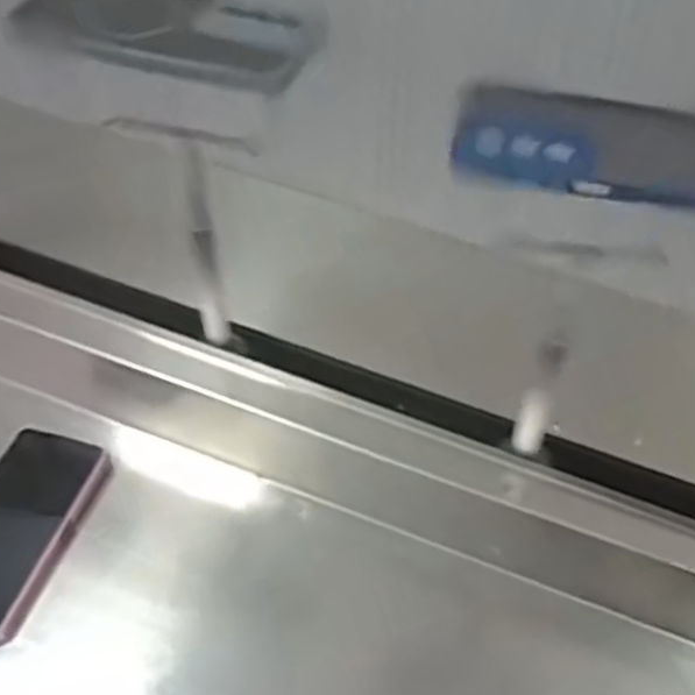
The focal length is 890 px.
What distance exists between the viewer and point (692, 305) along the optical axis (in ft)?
2.472

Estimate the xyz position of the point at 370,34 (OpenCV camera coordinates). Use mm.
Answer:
(20, -247, 727)

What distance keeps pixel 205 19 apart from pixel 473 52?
24.7 cm

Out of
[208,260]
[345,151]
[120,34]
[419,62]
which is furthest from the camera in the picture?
[345,151]

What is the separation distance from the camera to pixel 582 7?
639mm

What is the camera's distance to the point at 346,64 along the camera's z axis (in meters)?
0.748

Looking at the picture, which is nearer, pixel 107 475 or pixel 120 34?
pixel 120 34

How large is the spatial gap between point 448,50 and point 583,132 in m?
0.294

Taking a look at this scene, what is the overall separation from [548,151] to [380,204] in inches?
14.87

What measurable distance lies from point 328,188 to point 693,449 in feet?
1.311

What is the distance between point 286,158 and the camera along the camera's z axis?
2.674ft

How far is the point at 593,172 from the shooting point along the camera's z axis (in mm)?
434

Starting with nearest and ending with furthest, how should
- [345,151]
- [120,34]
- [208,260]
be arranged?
[120,34], [208,260], [345,151]

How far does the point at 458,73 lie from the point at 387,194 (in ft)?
0.428

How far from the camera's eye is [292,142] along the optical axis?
803mm

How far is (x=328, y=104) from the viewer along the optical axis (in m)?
0.774

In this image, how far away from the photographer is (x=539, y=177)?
437 millimetres

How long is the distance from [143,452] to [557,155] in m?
0.440

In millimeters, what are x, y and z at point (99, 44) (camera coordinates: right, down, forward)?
(-136, -166, 517)

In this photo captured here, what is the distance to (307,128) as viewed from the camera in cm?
79.2

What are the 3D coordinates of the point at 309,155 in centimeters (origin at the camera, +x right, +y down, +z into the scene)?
(-3.3, -16.9, 80.7)

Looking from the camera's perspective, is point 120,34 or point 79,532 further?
point 79,532

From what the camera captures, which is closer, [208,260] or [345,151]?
[208,260]
